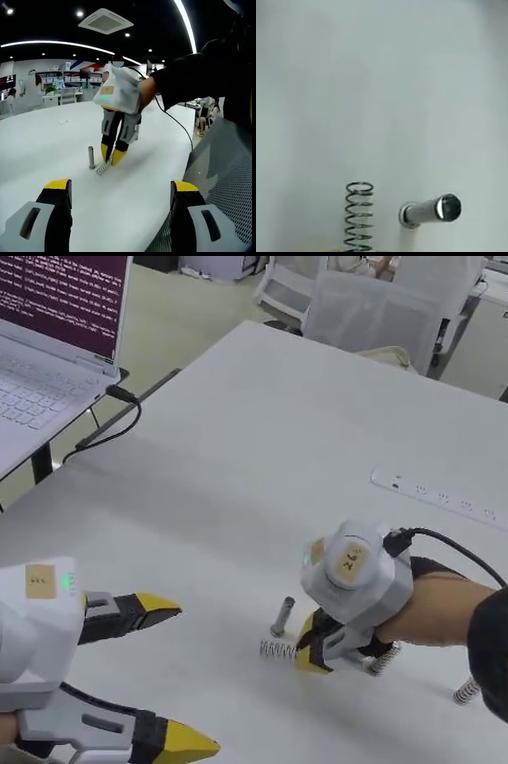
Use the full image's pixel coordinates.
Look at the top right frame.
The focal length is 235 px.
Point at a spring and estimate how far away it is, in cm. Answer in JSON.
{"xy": [358, 212], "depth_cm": 14.5}
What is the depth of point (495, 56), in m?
0.195
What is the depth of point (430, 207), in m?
0.098
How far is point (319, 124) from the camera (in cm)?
16.3
